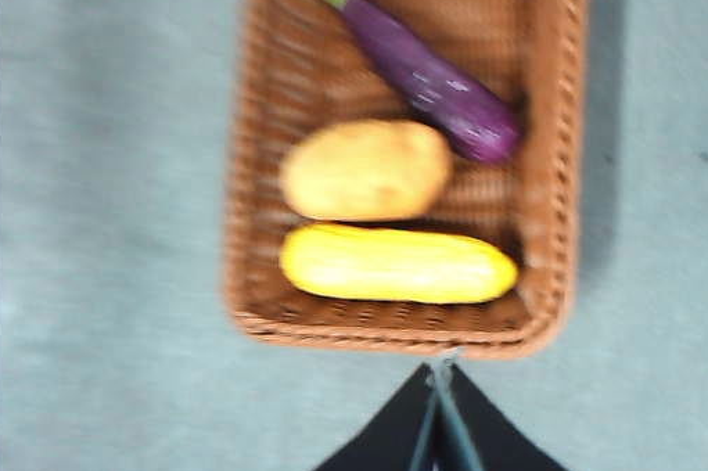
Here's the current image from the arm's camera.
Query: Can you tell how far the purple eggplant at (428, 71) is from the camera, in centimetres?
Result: 34 cm.
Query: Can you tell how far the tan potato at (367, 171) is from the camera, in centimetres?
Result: 33 cm.
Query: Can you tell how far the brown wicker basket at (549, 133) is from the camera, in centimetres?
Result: 32 cm.
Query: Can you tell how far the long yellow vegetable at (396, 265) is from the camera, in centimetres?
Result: 34 cm.
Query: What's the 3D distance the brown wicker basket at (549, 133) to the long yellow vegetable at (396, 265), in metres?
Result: 0.11 m.
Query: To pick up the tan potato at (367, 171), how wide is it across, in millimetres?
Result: 53 mm.
